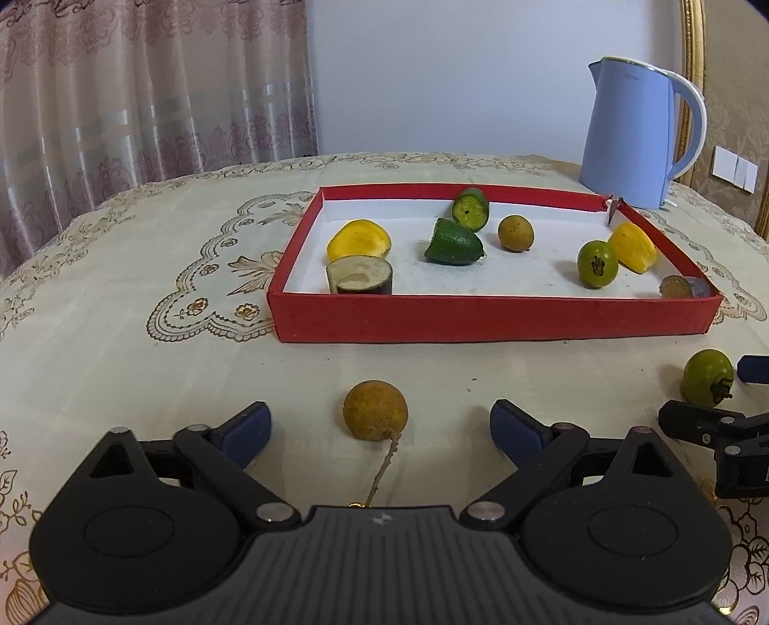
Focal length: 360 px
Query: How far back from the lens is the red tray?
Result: Roughly 18.7 cm from the viewpoint.
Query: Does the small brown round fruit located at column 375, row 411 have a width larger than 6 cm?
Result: no
